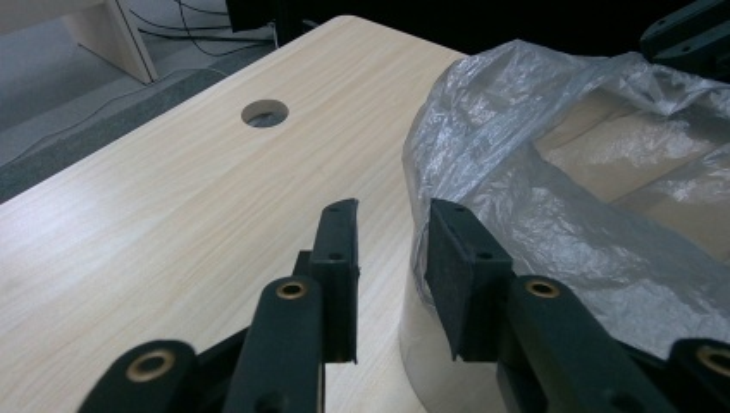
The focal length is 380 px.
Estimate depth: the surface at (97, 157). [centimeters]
34.7cm.
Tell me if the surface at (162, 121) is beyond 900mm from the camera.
No.
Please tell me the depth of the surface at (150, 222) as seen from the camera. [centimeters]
30.2cm.
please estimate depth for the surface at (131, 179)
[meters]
0.331m.
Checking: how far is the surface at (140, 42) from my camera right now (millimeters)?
1426mm.
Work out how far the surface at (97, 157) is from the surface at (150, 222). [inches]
4.2in.
